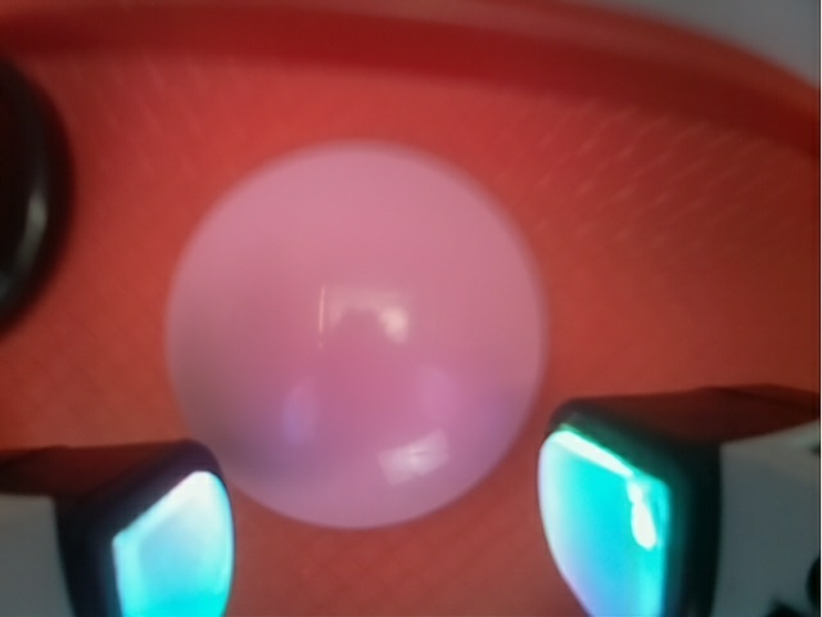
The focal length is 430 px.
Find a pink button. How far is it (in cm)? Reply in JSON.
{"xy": [357, 309], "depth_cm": 10.9}
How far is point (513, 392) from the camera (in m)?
0.113
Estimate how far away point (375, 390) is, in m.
0.109
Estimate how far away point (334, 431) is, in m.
0.109
